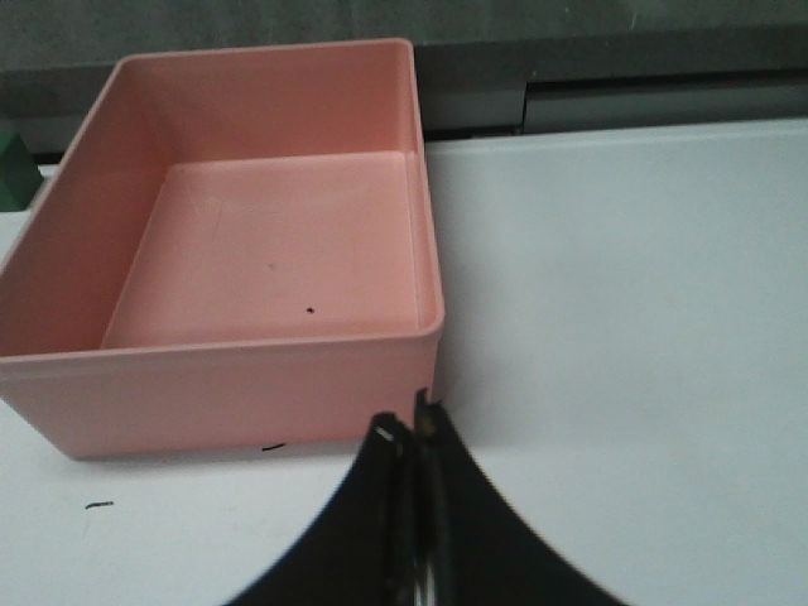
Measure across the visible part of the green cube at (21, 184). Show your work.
Actual span ≈ 6.3 cm
Edge pixels: (21, 139), (21, 210)
Span in pixels = 210 - 139 = 71 px
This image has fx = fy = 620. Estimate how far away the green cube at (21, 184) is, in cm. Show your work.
Distance from the camera = focal length * actual span / span in pixels = 620 * 6.3 / 71 = 55.0 cm
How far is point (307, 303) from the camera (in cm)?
44.5
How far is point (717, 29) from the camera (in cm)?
52.3
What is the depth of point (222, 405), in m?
0.33
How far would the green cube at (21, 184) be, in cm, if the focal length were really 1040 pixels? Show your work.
Distance from the camera = focal length * actual span / span in pixels = 1040 * 6.3 / 71 = 92.3 cm
